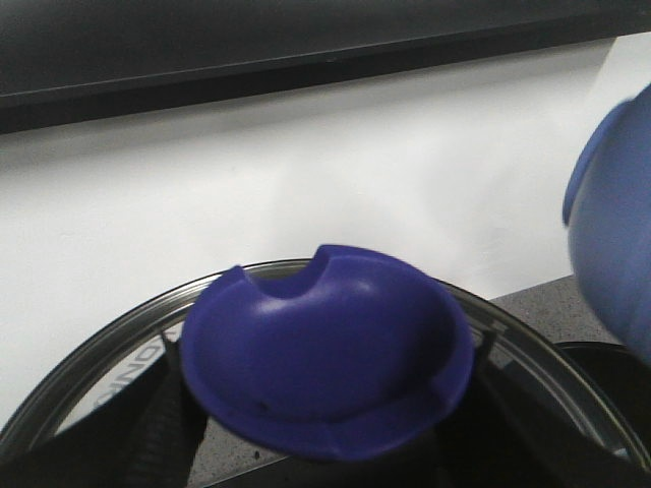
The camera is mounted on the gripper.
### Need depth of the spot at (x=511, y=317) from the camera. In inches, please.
about 7.6 in

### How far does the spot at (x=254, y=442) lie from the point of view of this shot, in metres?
about 0.091 m

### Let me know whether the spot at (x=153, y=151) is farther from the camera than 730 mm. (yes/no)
no

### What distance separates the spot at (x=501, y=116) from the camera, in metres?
about 0.458 m

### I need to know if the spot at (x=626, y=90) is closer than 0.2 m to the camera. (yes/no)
no

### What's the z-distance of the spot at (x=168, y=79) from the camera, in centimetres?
about 27.0 cm

